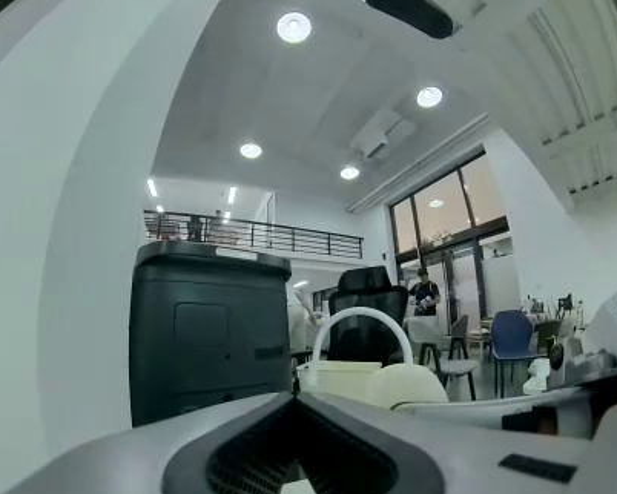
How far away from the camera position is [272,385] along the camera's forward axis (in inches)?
25.01

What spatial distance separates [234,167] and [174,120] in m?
1.85

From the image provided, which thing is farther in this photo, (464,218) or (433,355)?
(464,218)

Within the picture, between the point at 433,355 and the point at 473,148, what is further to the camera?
the point at 473,148

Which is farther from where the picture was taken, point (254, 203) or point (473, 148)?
point (254, 203)

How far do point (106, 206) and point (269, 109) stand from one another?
16.123ft

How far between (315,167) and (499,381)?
5.57 m

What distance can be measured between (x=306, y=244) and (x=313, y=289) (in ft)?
4.05

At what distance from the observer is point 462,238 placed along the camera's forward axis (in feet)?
15.53

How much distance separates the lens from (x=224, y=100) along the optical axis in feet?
13.02

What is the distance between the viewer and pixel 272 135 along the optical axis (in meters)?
4.89

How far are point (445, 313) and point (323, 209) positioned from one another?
4.31 meters

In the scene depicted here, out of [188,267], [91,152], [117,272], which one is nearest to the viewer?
[91,152]

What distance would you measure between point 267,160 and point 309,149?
1035 mm

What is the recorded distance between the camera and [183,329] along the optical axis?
0.53m

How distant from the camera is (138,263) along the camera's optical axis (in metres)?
0.55

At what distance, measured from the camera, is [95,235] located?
0.613ft

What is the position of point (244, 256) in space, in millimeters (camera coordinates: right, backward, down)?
(-182, -648, 27)

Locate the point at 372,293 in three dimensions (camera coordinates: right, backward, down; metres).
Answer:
(0.389, -1.362, 0.278)

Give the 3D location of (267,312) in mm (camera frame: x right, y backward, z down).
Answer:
(-130, -708, 208)

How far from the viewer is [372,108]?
4.34 metres

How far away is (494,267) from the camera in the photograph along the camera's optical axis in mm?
4016

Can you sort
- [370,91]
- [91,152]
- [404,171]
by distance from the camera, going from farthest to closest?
[404,171], [370,91], [91,152]
